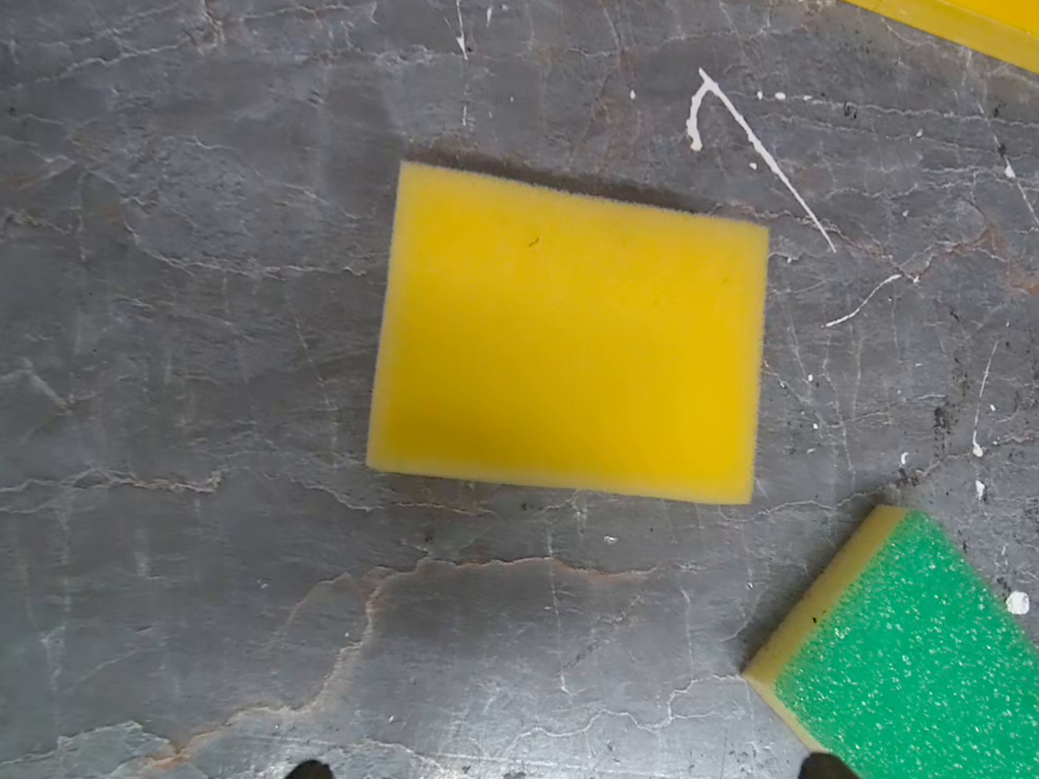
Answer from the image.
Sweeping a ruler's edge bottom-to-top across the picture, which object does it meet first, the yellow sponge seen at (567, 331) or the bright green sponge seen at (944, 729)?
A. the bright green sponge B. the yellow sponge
A

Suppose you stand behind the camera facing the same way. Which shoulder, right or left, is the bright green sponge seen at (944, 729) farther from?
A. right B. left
B

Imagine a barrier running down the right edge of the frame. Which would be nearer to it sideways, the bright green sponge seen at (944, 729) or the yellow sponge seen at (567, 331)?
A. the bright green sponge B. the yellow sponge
A

